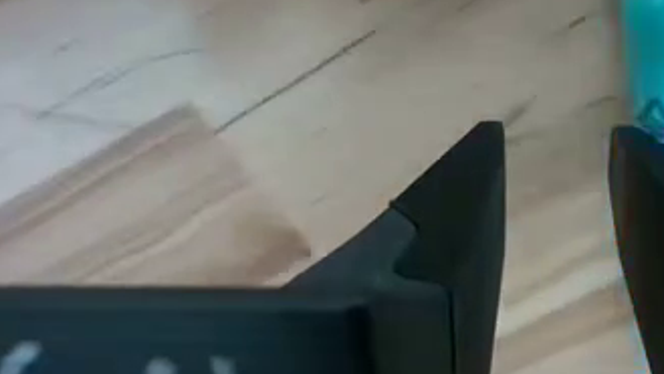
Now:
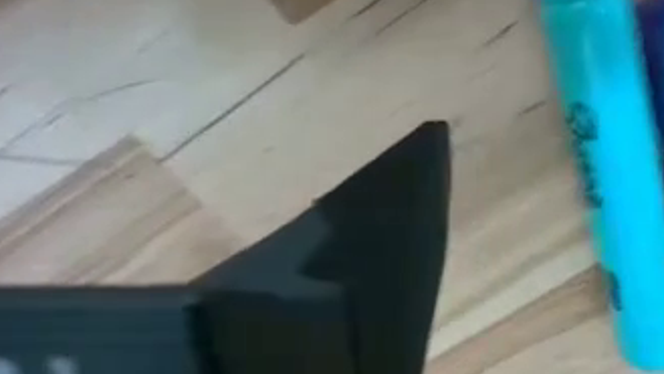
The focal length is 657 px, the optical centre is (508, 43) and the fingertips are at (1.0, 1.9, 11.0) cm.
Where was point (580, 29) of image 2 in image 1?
[661, 24]
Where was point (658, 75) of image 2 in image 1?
out of view
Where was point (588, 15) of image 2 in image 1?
out of view
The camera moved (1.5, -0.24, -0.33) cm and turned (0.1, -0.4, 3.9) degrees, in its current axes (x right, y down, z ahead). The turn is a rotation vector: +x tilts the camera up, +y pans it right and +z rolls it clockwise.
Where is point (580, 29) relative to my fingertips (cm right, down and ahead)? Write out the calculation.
Same point in image 1: (661, 24)
Lens distortion: small
With the camera's turn undone = (661, 24) rotated by (-0.1, 0.4, -3.9) degrees = (664, 15)
Shift in x = 664 - 580 = 84 px
Pixels from centre = 664 - 508 = 156 px
Depth = (focal length * move right - pixels from centre * move ahead) / shift = (657 * 1.5 - 156 * (-0.33)) / 84 = (985.5 - (-51.48)) / 84 = 1036.98 / 84 = 12.3 cm
Right of the camera = (x - centre x) * depth / focal length = (580 - 508) * 12.3 / 657 = 1.3 cm
Down from the camera = (y - centre y) * depth / focal length = (29 - 43) * 12.3 / 657 = -0.3 cm
From the fingertips = (right, down, depth) - fingertips = (1.3, -0.3, 12.3) - (1.0, 1.9, 11.0) = (0.3, -2.2, 1.3) cm
Between the fingers? no
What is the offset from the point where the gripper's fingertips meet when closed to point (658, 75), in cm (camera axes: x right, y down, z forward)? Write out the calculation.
Same point in image 1: out of view, so can't triangulate
Depth ≈ 13.4 cm
Right of the camera = (x - centre x) * depth / focal length = (658 - 508) * 13.4 / 657 = 3.1 cm
Down from the camera = (y - centre y) * depth / focal length = (75 - 43) * 13.4 / 657 = 0.7 cm
From the fingertips = (right, down, depth) - fingertips = (3.1, 0.7, 13.4) - (1.0, 1.9, 11.0) = (2.1, -1.2, 2.4) cm
Between the fingers? no
